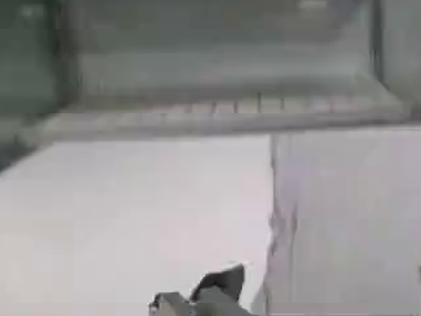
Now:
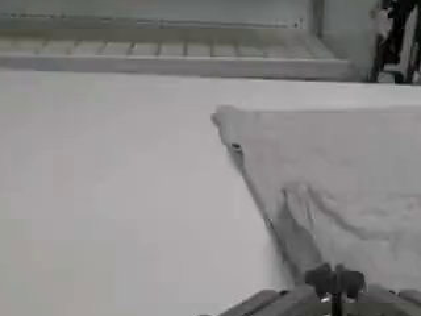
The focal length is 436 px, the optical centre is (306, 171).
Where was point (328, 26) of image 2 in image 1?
[388, 69]
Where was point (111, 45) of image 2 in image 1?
[196, 107]
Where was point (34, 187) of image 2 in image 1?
[153, 235]
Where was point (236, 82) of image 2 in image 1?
[304, 134]
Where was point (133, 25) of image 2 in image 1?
[214, 86]
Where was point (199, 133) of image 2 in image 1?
[275, 183]
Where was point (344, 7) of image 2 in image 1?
[401, 51]
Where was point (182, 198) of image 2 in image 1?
[264, 239]
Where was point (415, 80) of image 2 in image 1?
out of view
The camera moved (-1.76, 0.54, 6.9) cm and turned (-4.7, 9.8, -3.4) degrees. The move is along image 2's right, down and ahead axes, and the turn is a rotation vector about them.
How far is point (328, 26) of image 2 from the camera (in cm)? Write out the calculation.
Same point in image 1: (388, 69)
Lens distortion: small
Without the rotation = (388, 69) rotated by (4.7, -9.8, 3.4) degrees = (320, 36)
Shift in y = 36 - 26 = 10 px
Pixels from centre = 36 - 171 = -135 px
Depth = (focal length * move down - pixels from centre * move ahead) / shift = (436 * 0.54 - (-135) * 6.9) / 10 = (235.44 - (-931.5)) / 10 = 1166.94 / 10 = 116.7 cm
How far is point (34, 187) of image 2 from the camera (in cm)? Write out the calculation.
Same point in image 1: (153, 235)
Lens distortion: small
Without the rotation = (153, 235) rotated by (4.7, -9.8, 3.4) degrees = (62, 190)
Shift in x = 62 - 34 = 28 px
Pixels from centre = 62 - 306 = -244 px
Depth = (focal length * move right - pixels from centre * move ahead) / shift = (436 * (-1.76) - (-244) * 6.9) / 28 = (-767.36 - (-1683.6)) / 28 = 916.24 / 28 = 32.7 cm
